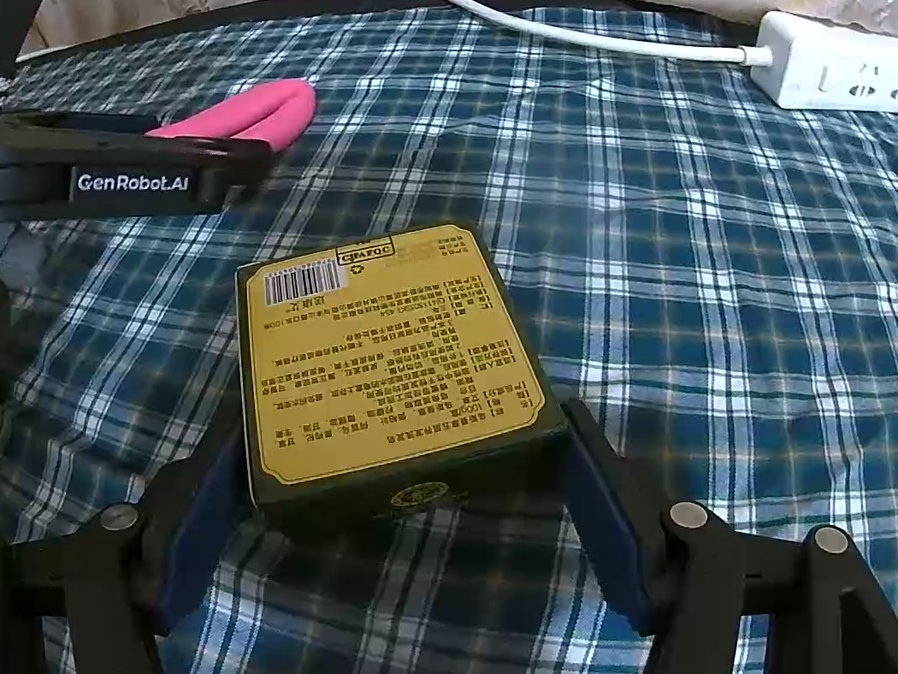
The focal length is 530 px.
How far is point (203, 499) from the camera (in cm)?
8.0
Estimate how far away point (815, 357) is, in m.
0.125
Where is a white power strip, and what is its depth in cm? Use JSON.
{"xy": [820, 65], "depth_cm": 18.8}
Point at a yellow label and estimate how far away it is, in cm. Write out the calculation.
Pixel: (387, 351)
Endpoints: (251, 381), (511, 319)
Size in pixels = sqrt((511 - 251)**2 + (381 - 319)**2) = 267 px
Actual size ~ 5.8 cm
Depth = focal length * actual size / size in pixels = 530 * 5.8 / 267 = 11.5 cm
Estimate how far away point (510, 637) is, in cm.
9.4
